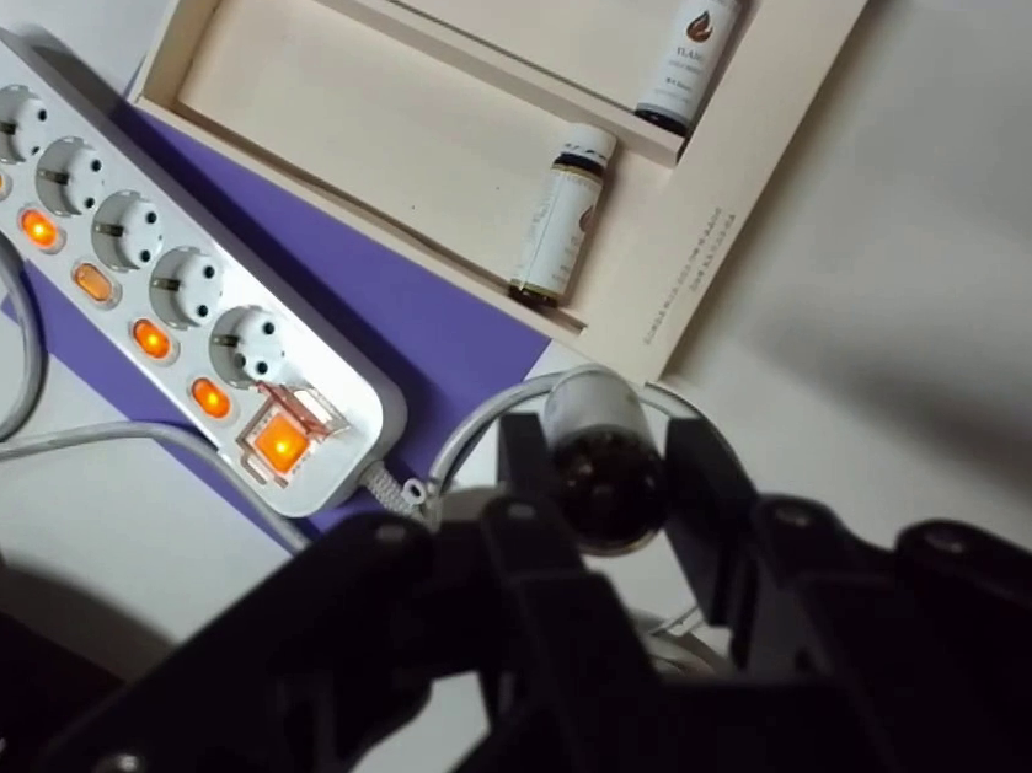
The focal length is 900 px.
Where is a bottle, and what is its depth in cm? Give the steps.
Position in the image: (565, 216)
Endpoints: (532, 306), (596, 128)
Apparent size = √((596 - 532)² + (306 - 128)²) = 189 px
Real size ≈ 8.1 cm
Depth = focal length × real size / apparent size = 900 × 8.1 / 189 = 38.6 cm
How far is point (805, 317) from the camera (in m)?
0.387
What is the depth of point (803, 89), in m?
0.362
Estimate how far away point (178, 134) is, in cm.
46.3
